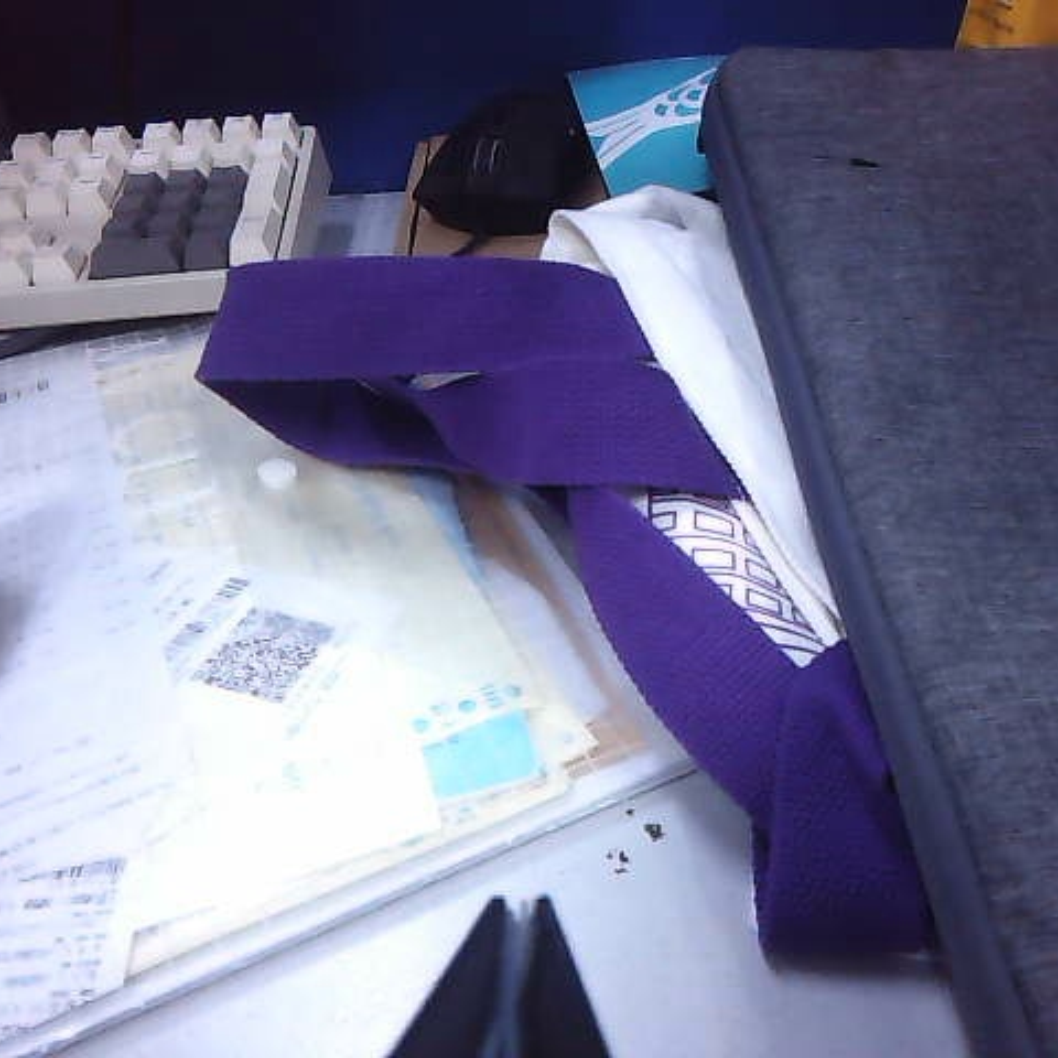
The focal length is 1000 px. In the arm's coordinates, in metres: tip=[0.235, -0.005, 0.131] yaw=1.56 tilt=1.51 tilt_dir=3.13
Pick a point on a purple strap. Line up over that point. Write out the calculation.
Purple strap: pixel (556, 441)
Going straight down, the gripper lands: below the picture
Gap right in the picture ≈ -0.011 m
Gap up in the picture ≈ 0.170 m
Picture right, in the arm's axes = (cos(yaw), sin(yaw)) = (cos(1.56), sin(1.56)) = (0.011, 1.000)
Picture up, in the arm's axes = (-sin(yaw), cos(yaw)) = (-1.000, 0.011)
Move = gap right × picture right + gap up × picture up = -0.011 × (0.011, 1.000) + 0.170 × (-1.000, 0.011) = (-0.170, -0.009) m
New position = tip + move = (0.235, -0.005) + (-0.170, -0.009) = (0.065, -0.014) m
Length of the move = √((-0.170)² + (-0.009)²) = 0.170 m
Lined up already (within 0.02 m)? 0.170 ≥ 0.02, so no
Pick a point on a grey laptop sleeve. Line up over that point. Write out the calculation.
Grey laptop sleeve: pixel (1043, 441)
Going straight down, the gripper lands: below the picture
Gap right in the picture ≈ 0.110 m
Gap up in the picture ≈ 0.160 m
Picture right, in the arm's axes = (cos(yaw), sin(yaw)) = (cos(1.56), sin(1.56)) = (0.011, 1.000)
Picture up, in the arm's axes = (-sin(yaw), cos(yaw)) = (-1.000, 0.011)
Move = gap right × picture right + gap up × picture up = 0.110 × (0.011, 1.000) + 0.160 × (-1.000, 0.011) = (-0.159, 0.112) m
New position = tip + move = (0.235, -0.005) + (-0.159, 0.112) = (0.076, 0.107) m
Length of the move = √((-0.159)² + 0.112²) = 0.194 m
Lined up already (within 0.02 m)? 0.194 ≥ 0.02, so no
